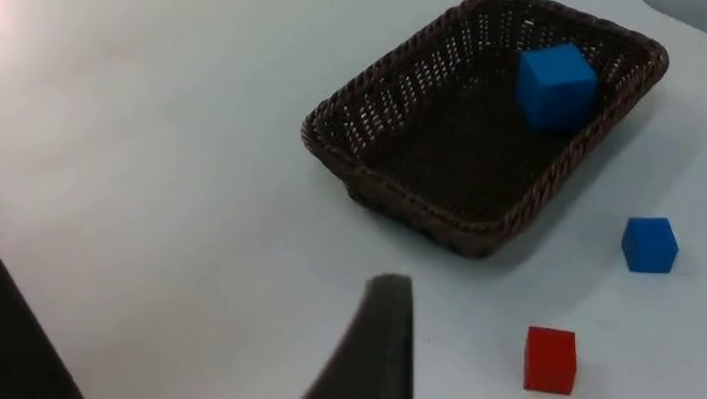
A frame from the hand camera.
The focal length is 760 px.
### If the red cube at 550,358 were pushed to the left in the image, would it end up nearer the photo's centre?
yes

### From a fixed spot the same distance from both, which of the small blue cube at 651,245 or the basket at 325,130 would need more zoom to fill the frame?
the small blue cube

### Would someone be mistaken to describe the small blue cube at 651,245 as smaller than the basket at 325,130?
no

